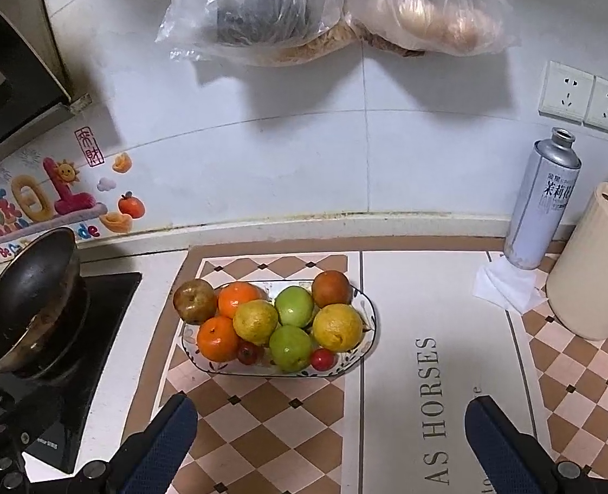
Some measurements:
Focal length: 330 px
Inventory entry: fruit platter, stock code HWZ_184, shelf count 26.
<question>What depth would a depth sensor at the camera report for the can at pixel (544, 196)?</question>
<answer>0.391 meters.</answer>
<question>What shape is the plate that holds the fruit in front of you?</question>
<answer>The plate is an elongated oval.</answer>
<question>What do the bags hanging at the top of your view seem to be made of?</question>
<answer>Clear plastic</answer>
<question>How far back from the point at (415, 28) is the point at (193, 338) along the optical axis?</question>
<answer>0.192 meters.</answer>
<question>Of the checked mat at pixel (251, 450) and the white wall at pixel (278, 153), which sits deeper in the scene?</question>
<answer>The white wall.</answer>
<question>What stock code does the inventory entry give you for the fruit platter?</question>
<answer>HWZ_184</answer>
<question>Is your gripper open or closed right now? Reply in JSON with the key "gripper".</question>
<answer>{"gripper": "open"}</answer>
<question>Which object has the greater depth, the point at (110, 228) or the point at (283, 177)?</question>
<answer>The point at (110, 228).</answer>
